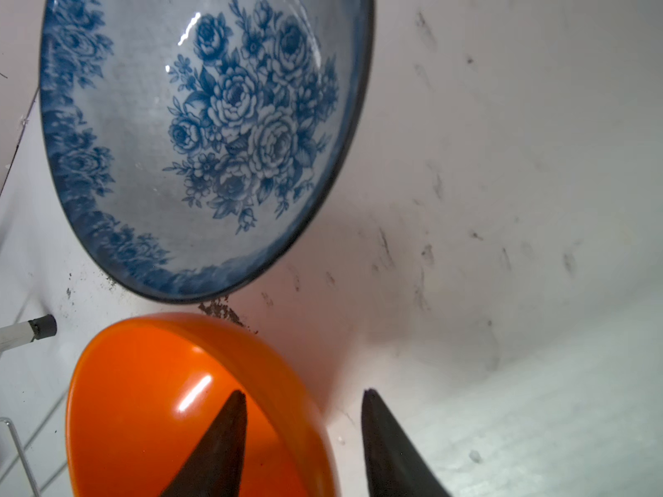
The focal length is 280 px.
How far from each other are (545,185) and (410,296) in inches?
2.13

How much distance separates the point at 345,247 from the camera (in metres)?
0.119

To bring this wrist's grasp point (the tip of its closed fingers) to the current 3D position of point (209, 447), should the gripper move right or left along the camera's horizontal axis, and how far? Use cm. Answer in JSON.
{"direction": "left", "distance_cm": 2.0}

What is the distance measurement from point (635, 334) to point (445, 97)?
89 millimetres

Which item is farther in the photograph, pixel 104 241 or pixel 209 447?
pixel 104 241

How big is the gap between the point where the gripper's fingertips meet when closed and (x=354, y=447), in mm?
47

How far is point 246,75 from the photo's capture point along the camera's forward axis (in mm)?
114

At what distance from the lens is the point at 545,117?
0.307 feet

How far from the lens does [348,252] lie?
118 millimetres

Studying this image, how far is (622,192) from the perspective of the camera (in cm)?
8.9

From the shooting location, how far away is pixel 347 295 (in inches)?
4.69

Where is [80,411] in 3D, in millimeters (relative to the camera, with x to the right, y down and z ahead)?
(-99, 60, 101)

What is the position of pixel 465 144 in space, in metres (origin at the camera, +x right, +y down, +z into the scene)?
(0.045, -0.034, 0.101)

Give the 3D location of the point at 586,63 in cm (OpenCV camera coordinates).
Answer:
(7.4, -5.1, 8.9)

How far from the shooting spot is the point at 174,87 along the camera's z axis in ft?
0.379

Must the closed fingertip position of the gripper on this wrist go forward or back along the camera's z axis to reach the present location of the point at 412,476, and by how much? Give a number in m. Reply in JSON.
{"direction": "back", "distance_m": 0.031}

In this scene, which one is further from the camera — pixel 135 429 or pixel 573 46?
pixel 135 429

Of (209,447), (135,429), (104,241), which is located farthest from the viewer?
(135,429)

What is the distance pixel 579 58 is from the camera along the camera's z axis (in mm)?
90

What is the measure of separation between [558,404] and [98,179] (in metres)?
0.178

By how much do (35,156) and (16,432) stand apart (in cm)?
24.0

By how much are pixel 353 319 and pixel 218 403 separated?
2.94 inches

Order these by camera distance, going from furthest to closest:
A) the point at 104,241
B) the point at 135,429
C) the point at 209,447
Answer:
1. the point at 135,429
2. the point at 104,241
3. the point at 209,447

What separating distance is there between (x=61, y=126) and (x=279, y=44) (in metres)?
0.086

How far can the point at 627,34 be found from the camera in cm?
8.6

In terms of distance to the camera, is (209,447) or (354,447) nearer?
(209,447)

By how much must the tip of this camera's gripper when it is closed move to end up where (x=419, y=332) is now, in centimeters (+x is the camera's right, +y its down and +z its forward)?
(4.3, -1.9, 1.7)
